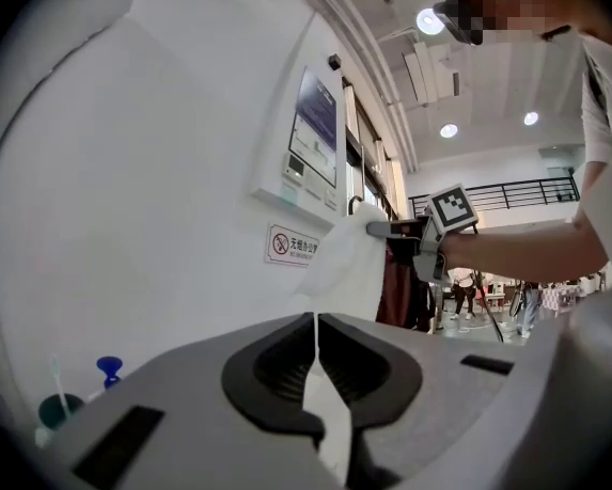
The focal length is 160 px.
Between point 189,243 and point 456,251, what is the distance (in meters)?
0.49

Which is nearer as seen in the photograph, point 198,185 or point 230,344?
point 230,344

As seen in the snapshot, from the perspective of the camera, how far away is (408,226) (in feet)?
0.81

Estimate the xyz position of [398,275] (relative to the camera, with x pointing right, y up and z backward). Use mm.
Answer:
(713, -246, -1118)

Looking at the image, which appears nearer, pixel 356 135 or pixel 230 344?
pixel 230 344

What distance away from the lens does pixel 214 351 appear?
6.3 cm

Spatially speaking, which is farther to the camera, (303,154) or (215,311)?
(303,154)

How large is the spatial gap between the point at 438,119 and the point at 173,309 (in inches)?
245.39

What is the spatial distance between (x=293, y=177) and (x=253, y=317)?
1.374 feet

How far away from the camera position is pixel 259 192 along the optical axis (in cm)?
41.2

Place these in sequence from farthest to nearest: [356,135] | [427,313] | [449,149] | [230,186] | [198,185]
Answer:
[449,149] → [356,135] → [427,313] → [230,186] → [198,185]

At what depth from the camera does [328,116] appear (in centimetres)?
70.0

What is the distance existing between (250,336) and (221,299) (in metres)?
0.32

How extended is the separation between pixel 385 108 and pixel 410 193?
3.08 meters

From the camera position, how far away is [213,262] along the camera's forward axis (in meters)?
0.34

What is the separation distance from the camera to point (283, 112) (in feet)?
1.52

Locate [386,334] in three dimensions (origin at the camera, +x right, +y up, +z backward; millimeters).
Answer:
(42, -48, -74)

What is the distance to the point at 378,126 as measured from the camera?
316.1 centimetres

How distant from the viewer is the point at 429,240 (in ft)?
0.69

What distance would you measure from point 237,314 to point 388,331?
384 mm

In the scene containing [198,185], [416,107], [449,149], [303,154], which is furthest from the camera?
[449,149]

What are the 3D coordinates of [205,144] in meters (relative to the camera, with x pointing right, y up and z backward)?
(-0.246, 0.238, -0.314)

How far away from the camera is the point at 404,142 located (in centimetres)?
368.1
